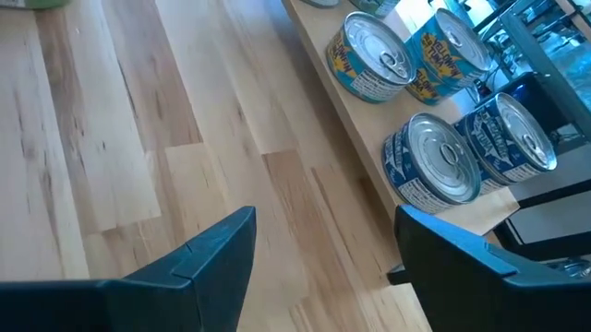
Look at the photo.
In a list sorted by increasing x-coordinate, would an object exactly at the image centre come before or after the tin at column 428, row 88?
before
In normalised coordinates running from -1 at the right edge to +1 at the left edge, is the tin at column 428, row 88's horizontal coordinate positive or negative?
negative
